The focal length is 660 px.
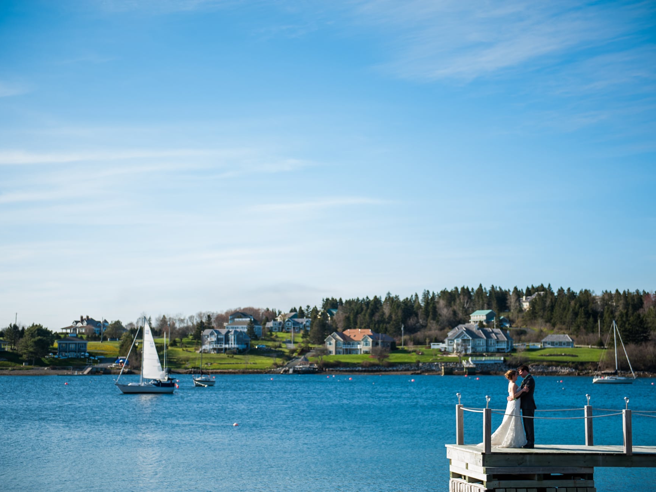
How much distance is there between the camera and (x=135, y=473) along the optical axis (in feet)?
105

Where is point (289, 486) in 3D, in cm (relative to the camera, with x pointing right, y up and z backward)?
(-168, -1054, -2896)

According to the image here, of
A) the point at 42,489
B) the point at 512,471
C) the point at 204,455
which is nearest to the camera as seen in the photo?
the point at 512,471

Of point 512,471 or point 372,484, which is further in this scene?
point 372,484

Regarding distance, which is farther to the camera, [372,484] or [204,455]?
[204,455]

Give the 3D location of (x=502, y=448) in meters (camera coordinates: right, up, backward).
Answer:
(4.89, -5.68, -18.47)

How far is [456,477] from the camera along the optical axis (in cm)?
2007

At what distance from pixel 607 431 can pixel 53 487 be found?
37.4 m

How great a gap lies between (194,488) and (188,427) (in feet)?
80.5

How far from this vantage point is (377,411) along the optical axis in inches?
2595

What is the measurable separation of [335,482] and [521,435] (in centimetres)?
1324

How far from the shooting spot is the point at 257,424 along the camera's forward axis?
54.0 m

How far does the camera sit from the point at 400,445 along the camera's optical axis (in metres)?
40.7

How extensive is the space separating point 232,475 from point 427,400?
5186 cm

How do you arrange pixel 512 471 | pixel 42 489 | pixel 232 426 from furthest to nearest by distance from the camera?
pixel 232 426, pixel 42 489, pixel 512 471

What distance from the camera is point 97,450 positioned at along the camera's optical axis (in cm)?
3987

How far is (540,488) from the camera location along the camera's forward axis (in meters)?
17.9

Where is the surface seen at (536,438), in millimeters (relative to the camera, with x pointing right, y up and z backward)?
(13162, -12215, -41680)

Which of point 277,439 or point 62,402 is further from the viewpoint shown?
point 62,402

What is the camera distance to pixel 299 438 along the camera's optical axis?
45097 mm

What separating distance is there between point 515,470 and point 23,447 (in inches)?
1337

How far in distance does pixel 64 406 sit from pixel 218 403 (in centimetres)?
1613

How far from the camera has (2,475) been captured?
31509 millimetres
